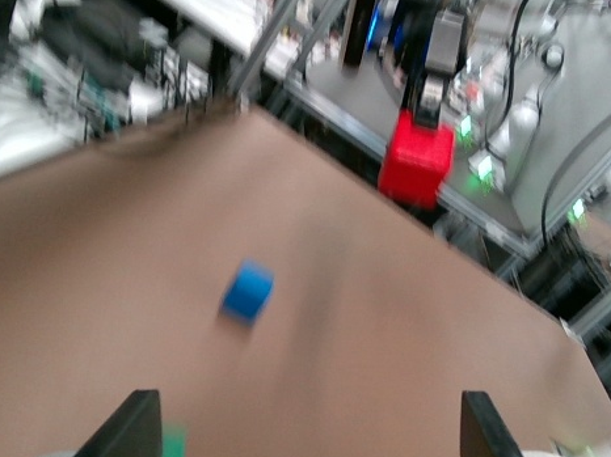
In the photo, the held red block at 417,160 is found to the right of the gripper.
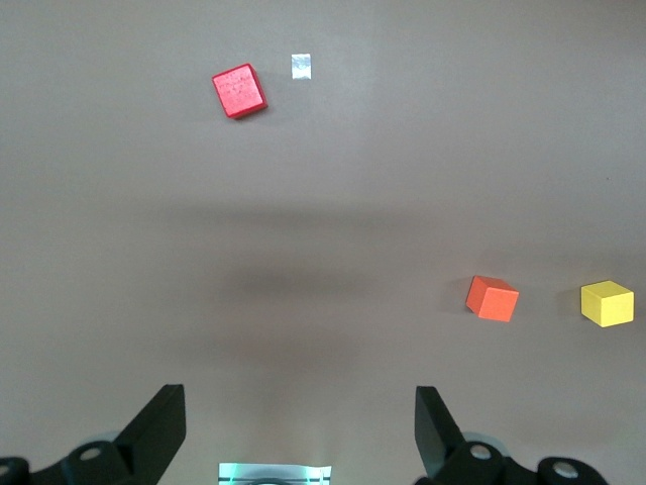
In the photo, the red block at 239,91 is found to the left of the gripper.
